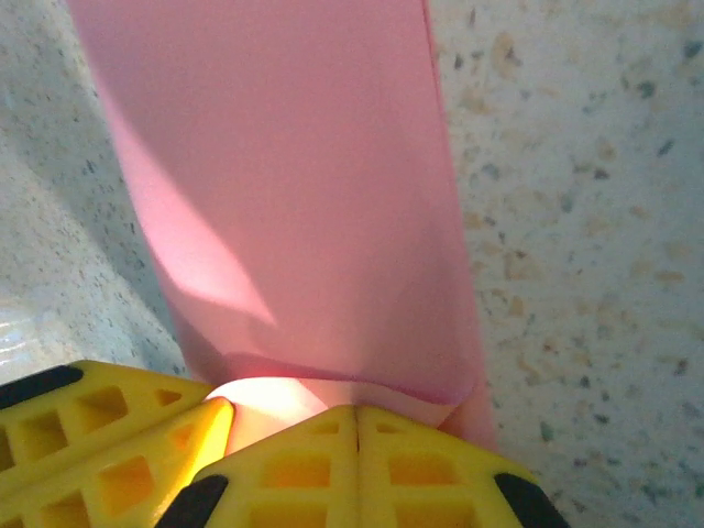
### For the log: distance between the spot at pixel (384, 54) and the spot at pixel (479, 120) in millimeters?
20 mm

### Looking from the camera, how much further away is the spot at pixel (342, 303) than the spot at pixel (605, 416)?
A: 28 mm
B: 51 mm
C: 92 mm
A

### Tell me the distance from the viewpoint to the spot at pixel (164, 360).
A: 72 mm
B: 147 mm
B

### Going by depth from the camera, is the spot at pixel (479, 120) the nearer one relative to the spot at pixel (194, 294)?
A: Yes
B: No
A

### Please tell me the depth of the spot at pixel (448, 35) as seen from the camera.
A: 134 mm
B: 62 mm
B

